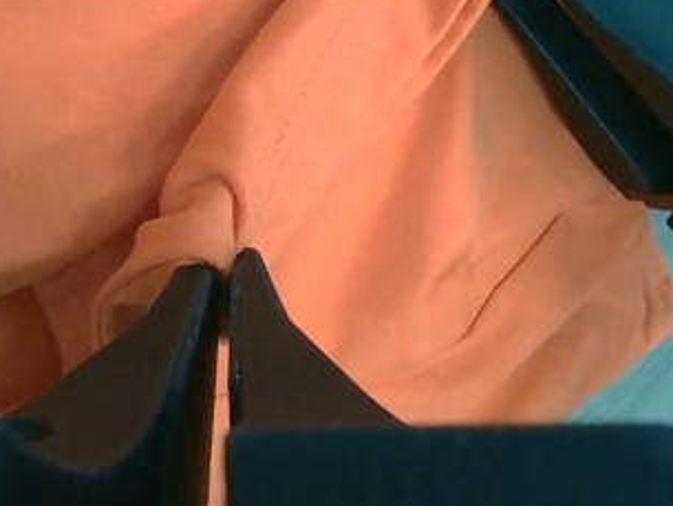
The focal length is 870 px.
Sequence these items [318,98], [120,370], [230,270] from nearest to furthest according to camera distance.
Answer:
[120,370] < [230,270] < [318,98]

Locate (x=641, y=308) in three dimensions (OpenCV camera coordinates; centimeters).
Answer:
(10.5, 1.8, 31.3)

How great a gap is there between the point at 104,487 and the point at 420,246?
6.41 inches

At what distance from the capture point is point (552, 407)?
0.277 meters

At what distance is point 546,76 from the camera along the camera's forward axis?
0.227 metres

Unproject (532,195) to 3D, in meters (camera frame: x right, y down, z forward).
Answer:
(0.053, -0.016, 0.243)

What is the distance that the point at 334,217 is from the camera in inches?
7.41

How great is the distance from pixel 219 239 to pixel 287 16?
4.7 centimetres

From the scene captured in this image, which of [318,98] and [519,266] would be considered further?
[519,266]

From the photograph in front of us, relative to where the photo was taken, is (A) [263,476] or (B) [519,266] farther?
(B) [519,266]

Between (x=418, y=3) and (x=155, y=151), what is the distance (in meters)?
0.065

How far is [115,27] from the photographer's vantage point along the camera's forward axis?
0.468 ft

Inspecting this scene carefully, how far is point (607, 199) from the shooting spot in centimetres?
27.3

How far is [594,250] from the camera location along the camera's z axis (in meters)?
0.274

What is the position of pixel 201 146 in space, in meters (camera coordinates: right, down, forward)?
(-0.024, -0.019, 0.154)

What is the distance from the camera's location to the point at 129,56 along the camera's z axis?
0.146 m

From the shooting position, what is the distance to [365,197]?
195mm

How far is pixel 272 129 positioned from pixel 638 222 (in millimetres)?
169

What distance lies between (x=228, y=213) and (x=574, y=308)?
0.500ft

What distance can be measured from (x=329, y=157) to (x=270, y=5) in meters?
0.033

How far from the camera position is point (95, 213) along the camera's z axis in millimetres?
146

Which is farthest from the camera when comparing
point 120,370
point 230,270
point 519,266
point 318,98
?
point 519,266

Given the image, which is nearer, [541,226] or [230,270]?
[230,270]
